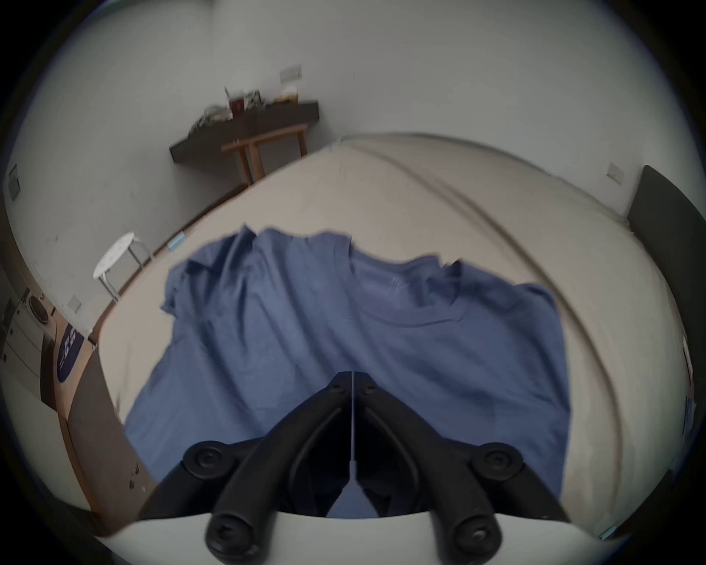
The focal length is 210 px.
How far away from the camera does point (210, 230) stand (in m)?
0.378

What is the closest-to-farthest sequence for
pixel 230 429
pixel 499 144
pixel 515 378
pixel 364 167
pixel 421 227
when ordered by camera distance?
pixel 230 429
pixel 515 378
pixel 421 227
pixel 364 167
pixel 499 144

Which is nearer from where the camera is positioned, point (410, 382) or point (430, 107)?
point (410, 382)

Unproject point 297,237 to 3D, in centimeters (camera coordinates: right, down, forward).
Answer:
(-7.8, -6.4, 28.1)

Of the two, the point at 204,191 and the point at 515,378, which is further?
the point at 204,191

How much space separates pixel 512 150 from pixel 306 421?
1.425 metres

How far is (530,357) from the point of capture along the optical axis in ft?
0.502

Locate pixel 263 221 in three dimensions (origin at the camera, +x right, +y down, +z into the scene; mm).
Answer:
(-173, -118, 366)

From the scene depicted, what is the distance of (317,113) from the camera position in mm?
1038

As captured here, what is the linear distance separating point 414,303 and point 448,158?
0.708 meters

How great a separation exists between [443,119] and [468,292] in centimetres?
118.5

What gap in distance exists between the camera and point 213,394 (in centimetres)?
14.4

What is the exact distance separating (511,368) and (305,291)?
8.98 inches

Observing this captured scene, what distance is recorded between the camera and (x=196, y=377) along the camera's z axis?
15.4cm

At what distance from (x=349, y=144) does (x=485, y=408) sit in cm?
101.5

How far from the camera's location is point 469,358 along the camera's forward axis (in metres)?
0.166

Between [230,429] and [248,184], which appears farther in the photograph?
[248,184]

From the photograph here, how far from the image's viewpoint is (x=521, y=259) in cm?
25.7

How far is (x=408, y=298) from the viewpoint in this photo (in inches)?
8.51

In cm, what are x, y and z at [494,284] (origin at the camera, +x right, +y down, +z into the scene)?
(15.3, 0.1, 19.5)

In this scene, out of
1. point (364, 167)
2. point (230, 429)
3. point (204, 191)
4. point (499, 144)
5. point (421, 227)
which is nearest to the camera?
point (230, 429)

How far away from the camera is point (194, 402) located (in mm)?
140

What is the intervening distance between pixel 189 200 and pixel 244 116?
3.272 ft
